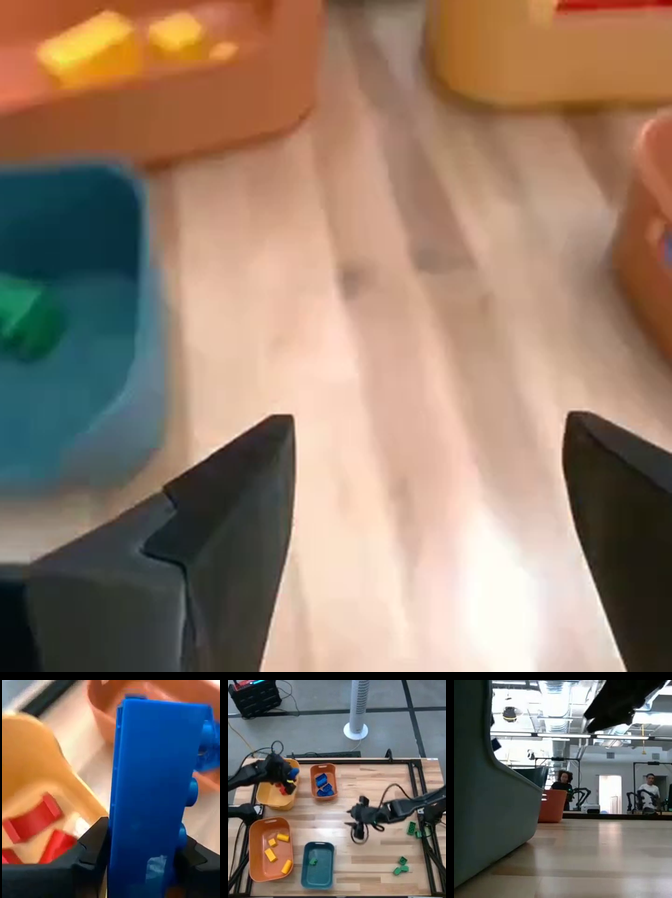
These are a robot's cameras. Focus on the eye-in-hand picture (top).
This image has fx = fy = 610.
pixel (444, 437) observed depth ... 298 mm
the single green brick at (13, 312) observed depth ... 302 mm
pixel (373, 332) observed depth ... 331 mm
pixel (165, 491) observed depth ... 76 mm
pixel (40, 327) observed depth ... 315 mm
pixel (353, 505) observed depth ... 283 mm
